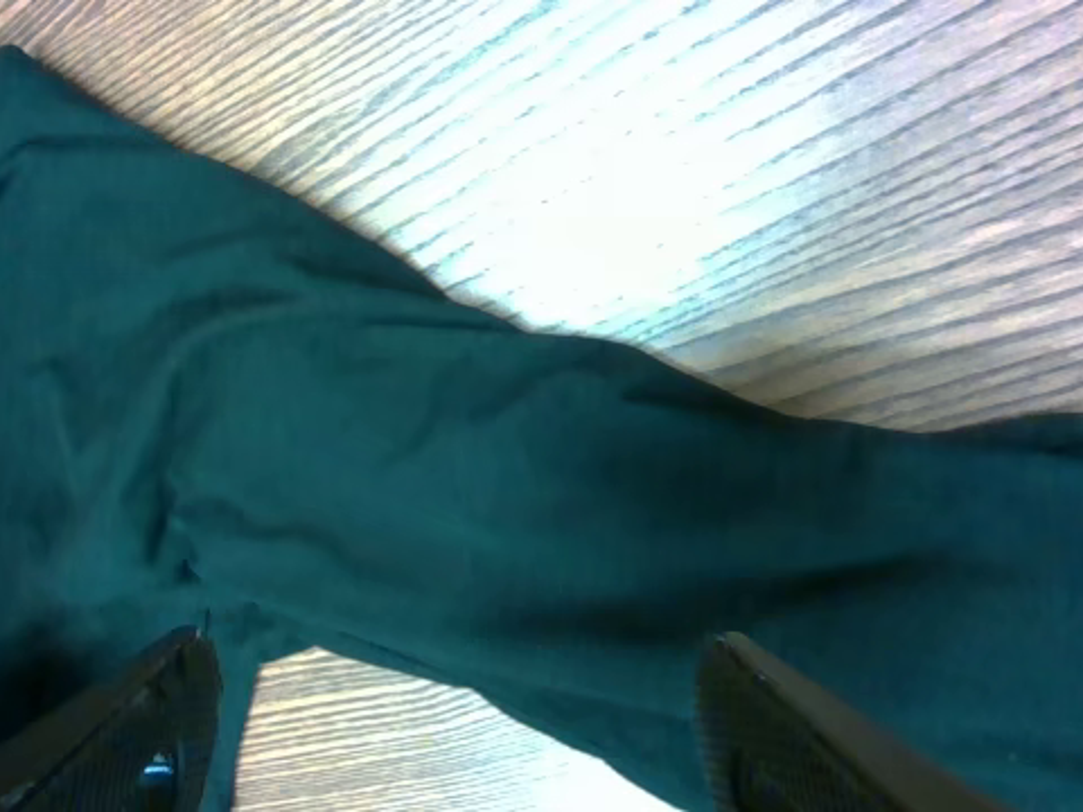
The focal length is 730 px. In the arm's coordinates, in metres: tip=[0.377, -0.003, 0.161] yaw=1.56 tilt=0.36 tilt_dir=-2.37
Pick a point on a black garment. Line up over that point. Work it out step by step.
Black garment: pixel (197, 427)
Where the gripper would land: (579, 426)
Offset right in the picture ≈ -0.148 m
Offset up in the picture ≈ -0.009 m
Picture right, in the arm's axes = (cos(yaw), sin(yaw)) = (cos(1.56), sin(1.56)) = (0.011, 1.000)
Picture up, in the arm's axes = (-sin(yaw), cos(yaw)) = (-1.000, 0.011)
Move = offset right × picture right + offset up × picture up = -0.148 × (0.011, 1.000) + (-0.009) × (-1.000, 0.011) = (0.007, -0.148) m
New position = tip + move = (0.377, -0.003) + (0.007, -0.148) = (0.384, -0.151) m
Length of the move = √(0.007² + (-0.148)²) = 0.148 m
Lined up already (within 0.02 m)? 0.148 ≥ 0.02, so no
